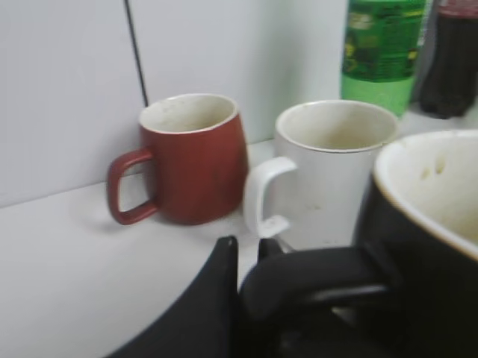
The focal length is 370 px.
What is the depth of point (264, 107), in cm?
40.8
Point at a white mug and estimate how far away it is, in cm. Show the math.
Location: (327, 141)
Opposite edges: (286, 241), (345, 100)
Apparent size = √((345 - 286)² + (241 - 100)²) = 153 px
Actual size ≈ 11.5 cm
Depth = focal length × actual size / apparent size = 370 × 11.5 / 153 = 27.8 cm
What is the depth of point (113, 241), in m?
0.289
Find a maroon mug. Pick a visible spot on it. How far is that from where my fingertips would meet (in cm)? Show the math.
Where the fingertips would meet: pixel (247, 274), depth ≈ 12.0 cm
Maroon mug: pixel (195, 174), depth ≈ 27.2 cm
Ahead = object depth - fingertip depth = 27.2 - 12.0 = 15.2 cm
Right of the fingertips ≈ -3.5 cm
Down from the fingertips ≈ -2.9 cm
Straight-line distance = √(ahead² + right² + down²) = √(15.2² + (-3.5)² + (-2.9)²) = 15.9 cm
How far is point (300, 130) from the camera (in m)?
0.281
